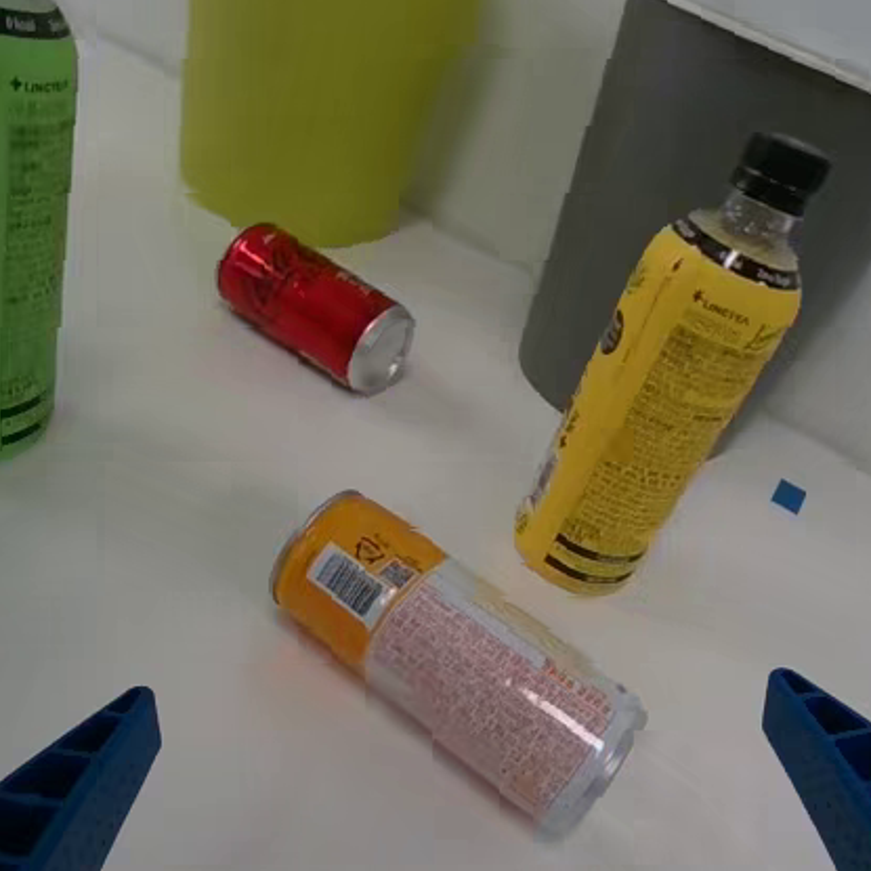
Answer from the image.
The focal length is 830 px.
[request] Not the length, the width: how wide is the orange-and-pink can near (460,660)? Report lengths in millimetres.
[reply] 53 mm
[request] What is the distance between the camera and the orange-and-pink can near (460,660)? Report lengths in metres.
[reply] 0.266 m
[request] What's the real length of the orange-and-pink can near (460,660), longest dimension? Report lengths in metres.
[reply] 0.132 m
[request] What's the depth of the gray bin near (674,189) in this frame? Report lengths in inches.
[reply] 16.4 in
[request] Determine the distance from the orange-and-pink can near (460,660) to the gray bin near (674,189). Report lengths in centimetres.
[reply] 27.4 cm
